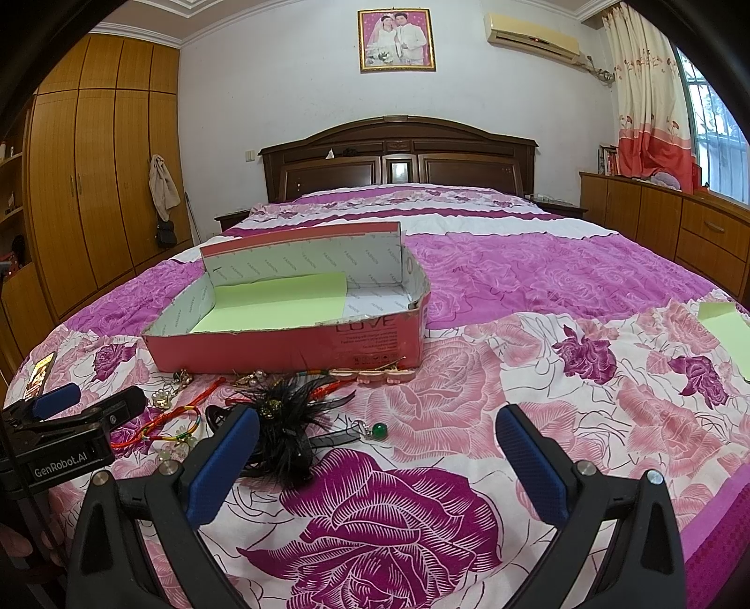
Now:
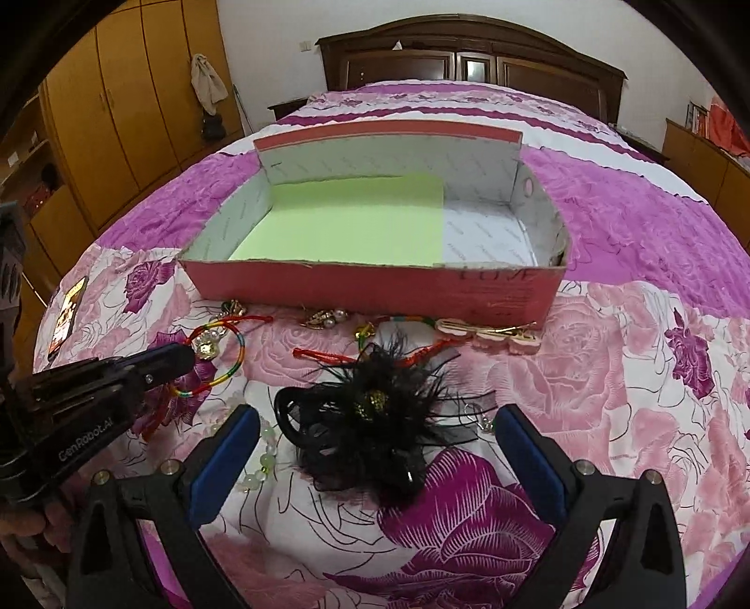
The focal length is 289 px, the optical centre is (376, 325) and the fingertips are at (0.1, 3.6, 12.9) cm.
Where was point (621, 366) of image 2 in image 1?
[498, 377]
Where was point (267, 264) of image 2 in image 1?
[206, 335]
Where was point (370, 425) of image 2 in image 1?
[266, 421]
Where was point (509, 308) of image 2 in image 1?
[384, 352]
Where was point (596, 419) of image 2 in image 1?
[474, 418]
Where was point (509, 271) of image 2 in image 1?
[371, 320]
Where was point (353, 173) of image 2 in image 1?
[276, 275]
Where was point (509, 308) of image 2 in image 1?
[383, 352]
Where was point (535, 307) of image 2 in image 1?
[405, 347]
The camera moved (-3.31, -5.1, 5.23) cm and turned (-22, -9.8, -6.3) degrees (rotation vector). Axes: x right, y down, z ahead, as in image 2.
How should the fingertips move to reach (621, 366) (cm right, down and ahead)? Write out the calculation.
Match in image 1: (498, 377)
Lens distortion: too large to triangulate
Estimated depth ≈ 13.5 cm
Right of the camera ≈ 15.9 cm
Down from the camera ≈ 2.6 cm
From the fingertips = (right, down, depth) − fingertips = (15.9, 2.6, 13.5) − (0.1, 3.6, 12.9) = (15.8, -1.0, 0.6) cm
Is that point where the fingertips would close? no
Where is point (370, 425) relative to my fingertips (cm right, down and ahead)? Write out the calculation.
Match in image 1: (266, 421)
Lens distortion: small
Corrected for the turn = (266, 421) rotated by (22, 9.8, 6.3) degrees = (320, 296)
Disparity in y = 296 − 425 = -129 px
Pixels from centre = 296 − 325 = -29 px
Depth = (focal length × move down − pixels from centre × move ahead) ÷ disparity = (289 × (-5.1) − (-29) × 5.23) ÷ (-129) = (-1473.9 − (-151.67)) ÷ (-129) = -1322.23 ÷ (-129) = 10.2 cm
Right of the camera ≈ -0.2 cm
Down from the camera ≈ 3.7 cm
From the fingertips = (right, down, depth) − fingertips = (-0.2, 3.7, 10.2) − (0.1, 3.6, 12.9) = (-0.3, 0.1, -2.7) cm
Is that point where the fingertips would close? maybe
